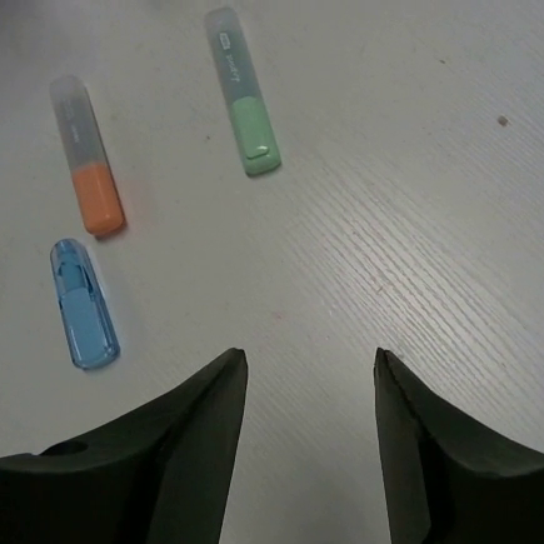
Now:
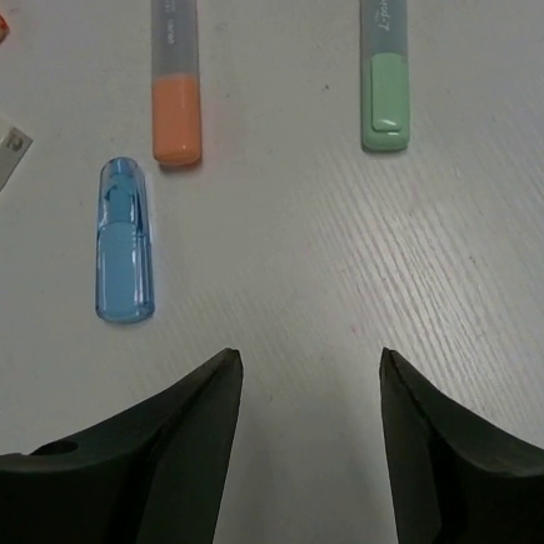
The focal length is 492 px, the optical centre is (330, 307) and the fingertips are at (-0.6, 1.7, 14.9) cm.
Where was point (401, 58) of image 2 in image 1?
[256, 98]
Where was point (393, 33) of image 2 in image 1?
[244, 81]
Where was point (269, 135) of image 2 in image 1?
[174, 188]
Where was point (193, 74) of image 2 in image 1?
[101, 159]
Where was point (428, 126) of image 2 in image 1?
[293, 143]
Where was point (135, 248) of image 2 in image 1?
[92, 305]
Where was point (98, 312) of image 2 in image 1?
[75, 363]
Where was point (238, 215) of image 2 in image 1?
[166, 257]
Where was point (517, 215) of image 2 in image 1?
[381, 188]
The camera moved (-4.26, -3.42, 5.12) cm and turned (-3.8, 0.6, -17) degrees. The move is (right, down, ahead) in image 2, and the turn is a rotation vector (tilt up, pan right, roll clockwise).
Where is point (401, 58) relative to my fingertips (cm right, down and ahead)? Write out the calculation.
Match in image 1: (256, 98)
Lens distortion: small
With the camera's turn undone = (256, 98) rotated by (3.8, -0.6, 17) degrees = (320, 45)
Disparity in x = 320 - 401 = -81 px
Pixels from centre = 320 - 330 = -10 px
Depth = (focal length * move right - pixels from centre * move ahead) / disparity = (492 * (-4.26) - (-10) * 5.12) / (-81) = (-2095.92 - (-51.2)) / (-81) = -2044.72 / (-81) = 25.2 cm
Right of the camera = (x - centre x) * depth / focal length = (401 - 330) * 25.2 / 492 = 3.6 cm
Down from the camera = (y - centre y) * depth / focal length = (58 - 307) * 25.2 / 492 = -12.8 cm
From the fingertips = (right, down, depth) - fingertips = (3.6, -12.8, 25.2) - (-0.6, 1.7, 14.9) = (4.2, -14.5, 10.3) cm
Is that point where the fingertips would close? no
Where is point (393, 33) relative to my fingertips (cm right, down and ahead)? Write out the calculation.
Match in image 1: (244, 81)
Lens distortion: small
With the camera's turn undone = (244, 81) rotated by (3.8, -0.6, 17) degrees = (313, 23)
Disparity in x = 313 - 393 = -80 px
Pixels from centre = 313 - 330 = -17 px
Depth = (focal length * move right - pixels from centre * move ahead) / disparity = (492 * (-4.26) - (-17) * 5.12) / (-80) = (-2095.92 - (-87.04)) / (-80) = -2008.88 / (-80) = 25.1 cm
Right of the camera: about 3.2 cm
Down from the camera: about -14.2 cm
From the fingertips = (right, down, depth) - fingertips = (3.2, -14.2, 25.1) - (-0.6, 1.7, 14.9) = (3.8, -15.9, 10.2) cm
Is that point where the fingertips would close? no
